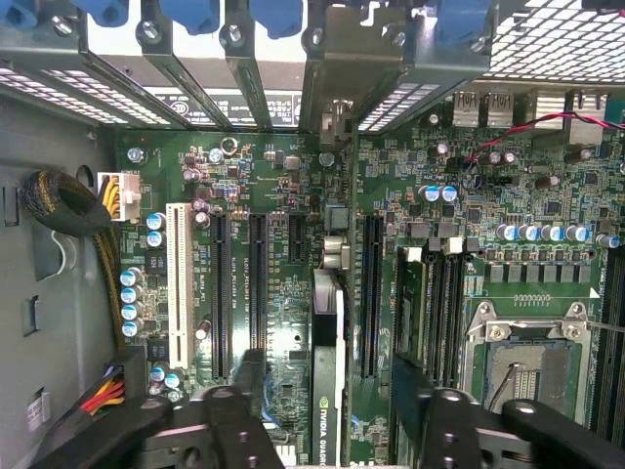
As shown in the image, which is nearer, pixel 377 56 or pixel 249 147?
pixel 377 56

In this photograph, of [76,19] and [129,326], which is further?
[129,326]

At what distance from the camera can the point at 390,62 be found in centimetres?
9.9

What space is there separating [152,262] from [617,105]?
10.19 inches

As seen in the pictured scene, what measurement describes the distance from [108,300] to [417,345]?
17.0 cm

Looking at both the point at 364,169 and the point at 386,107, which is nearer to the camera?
the point at 386,107

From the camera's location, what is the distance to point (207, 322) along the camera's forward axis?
0.686 feet

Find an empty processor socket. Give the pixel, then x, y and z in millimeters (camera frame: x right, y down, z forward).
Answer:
(527, 366), at (126, 75, 223)

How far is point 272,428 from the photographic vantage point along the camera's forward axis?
0.715ft

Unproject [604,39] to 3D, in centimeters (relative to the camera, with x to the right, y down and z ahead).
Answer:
(9.5, -6.4, 12.3)

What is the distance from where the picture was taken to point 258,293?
0.210m

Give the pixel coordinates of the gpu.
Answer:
[329,341]

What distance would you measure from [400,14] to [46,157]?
0.145 metres

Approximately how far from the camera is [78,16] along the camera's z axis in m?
0.090

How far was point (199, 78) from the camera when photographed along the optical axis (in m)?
0.116

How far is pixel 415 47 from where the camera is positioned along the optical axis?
0.317 feet

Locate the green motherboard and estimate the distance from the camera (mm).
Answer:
(284, 294), 212 mm

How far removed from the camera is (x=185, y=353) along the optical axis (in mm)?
200

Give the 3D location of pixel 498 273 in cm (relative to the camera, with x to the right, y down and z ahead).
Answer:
(10.3, 1.9, 21.2)

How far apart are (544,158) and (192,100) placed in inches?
7.36
